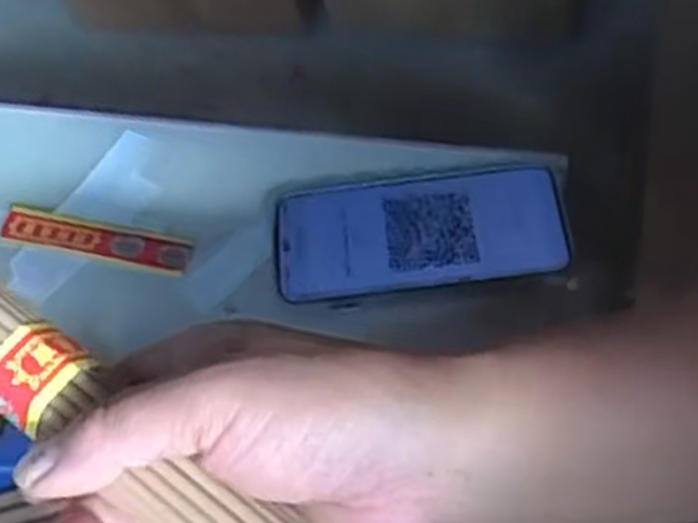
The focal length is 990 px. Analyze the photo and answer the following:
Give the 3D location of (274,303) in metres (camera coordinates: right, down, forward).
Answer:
(-0.039, 0.022, 0.525)

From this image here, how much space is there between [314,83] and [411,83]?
118 mm

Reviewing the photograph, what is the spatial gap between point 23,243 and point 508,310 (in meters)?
0.272

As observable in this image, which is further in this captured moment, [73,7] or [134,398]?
[73,7]

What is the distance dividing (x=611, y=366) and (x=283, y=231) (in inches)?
10.12

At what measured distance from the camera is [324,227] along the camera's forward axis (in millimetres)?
543

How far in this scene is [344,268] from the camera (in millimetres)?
523

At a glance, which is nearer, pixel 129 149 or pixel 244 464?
pixel 244 464

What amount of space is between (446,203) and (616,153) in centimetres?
75.8

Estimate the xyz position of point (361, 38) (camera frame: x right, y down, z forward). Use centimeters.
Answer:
(1.5, -26.1, 116.0)

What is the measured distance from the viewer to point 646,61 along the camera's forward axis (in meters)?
1.182

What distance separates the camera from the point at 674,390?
0.310m

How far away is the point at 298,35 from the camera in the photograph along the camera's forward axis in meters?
1.205

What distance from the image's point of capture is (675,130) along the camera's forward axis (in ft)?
2.931

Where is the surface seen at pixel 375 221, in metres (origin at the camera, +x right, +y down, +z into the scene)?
(0.014, -0.021, 0.537)

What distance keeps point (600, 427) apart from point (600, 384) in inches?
0.53

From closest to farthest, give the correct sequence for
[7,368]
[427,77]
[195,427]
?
[195,427] → [7,368] → [427,77]

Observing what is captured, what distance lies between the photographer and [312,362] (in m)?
0.297

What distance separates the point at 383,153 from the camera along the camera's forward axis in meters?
0.572

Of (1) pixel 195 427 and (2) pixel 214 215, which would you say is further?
(2) pixel 214 215

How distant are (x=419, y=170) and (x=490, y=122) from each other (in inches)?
26.99

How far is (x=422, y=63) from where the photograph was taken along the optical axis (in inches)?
46.10

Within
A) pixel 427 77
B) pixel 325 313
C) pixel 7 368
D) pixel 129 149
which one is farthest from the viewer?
pixel 427 77
